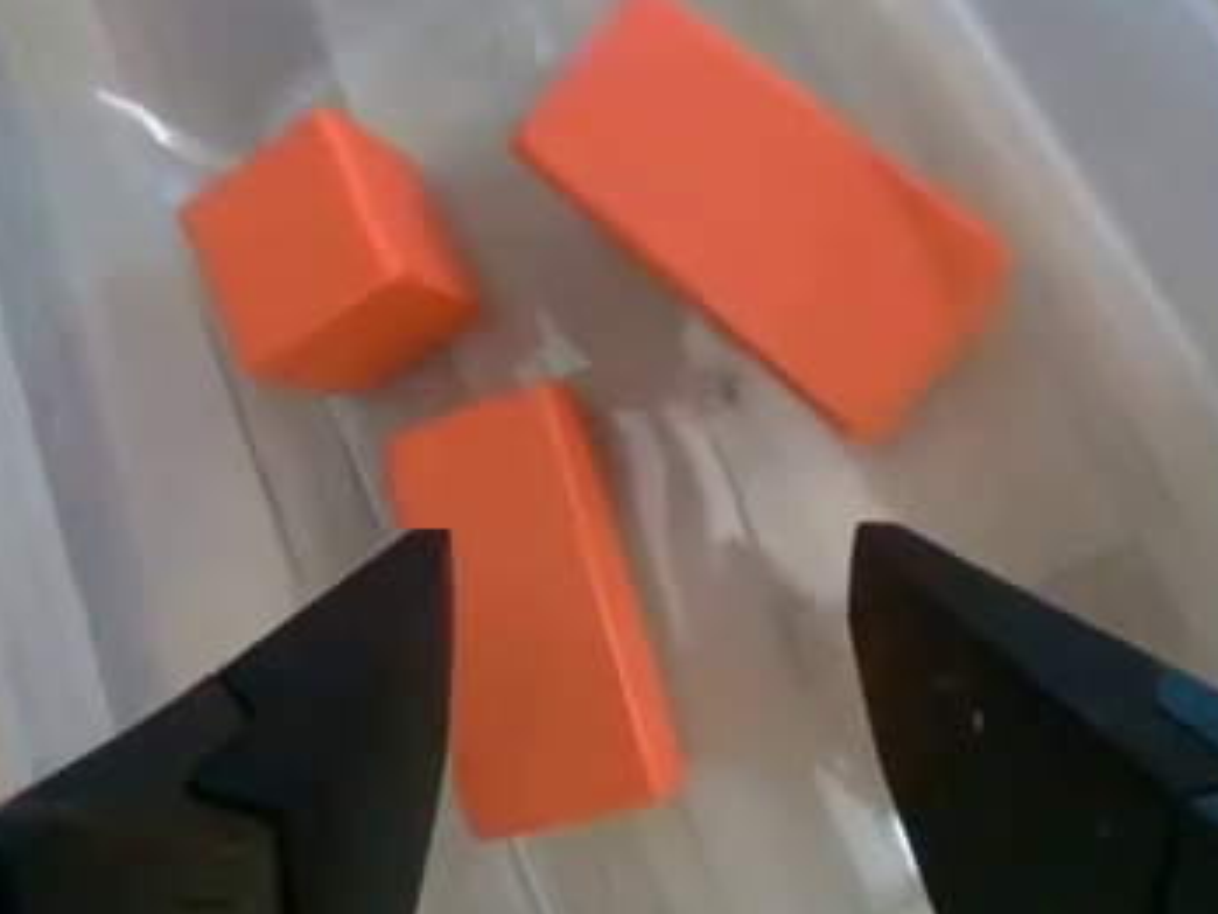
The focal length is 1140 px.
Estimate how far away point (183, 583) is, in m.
0.208
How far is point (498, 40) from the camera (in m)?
0.201
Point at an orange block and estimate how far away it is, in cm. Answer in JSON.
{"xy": [834, 264], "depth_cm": 14.0}
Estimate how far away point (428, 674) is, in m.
0.091
